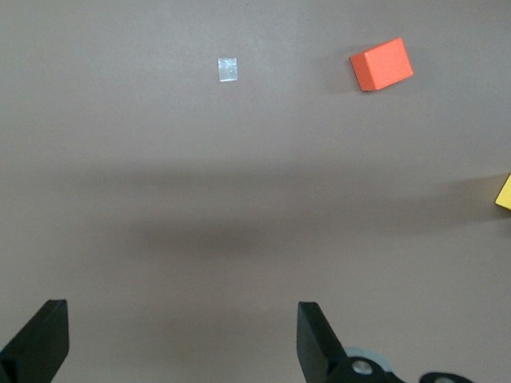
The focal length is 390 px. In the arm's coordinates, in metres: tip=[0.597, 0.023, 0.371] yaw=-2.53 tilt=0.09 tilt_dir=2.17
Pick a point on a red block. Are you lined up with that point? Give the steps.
Red block: pixel (382, 65)
Spot straight below the gripper: (200, 160)
Offset right in the picture ≈ 0.222 m
Offset up in the picture ≈ 0.118 m
Picture right, in the arm's axes = (cos(yaw), sin(yaw)) = (cos(-2.53), sin(-2.53)) = (-0.819, -0.574)
Picture up, in the arm's axes = (-sin(yaw), cos(yaw)) = (0.574, -0.819)
Move = offset right × picture right + offset up × picture up = 0.222 × (-0.819, -0.574) + 0.118 × (0.574, -0.819) = (-0.114, -0.224) m
New position = tip + move = (0.597, 0.023) + (-0.114, -0.224) = (0.483, -0.201) m
Length of the move = √((-0.114)² + (-0.224)²) = 0.251 m
Lined up (within 0.02 m)? 0.251 ≥ 0.02, so no
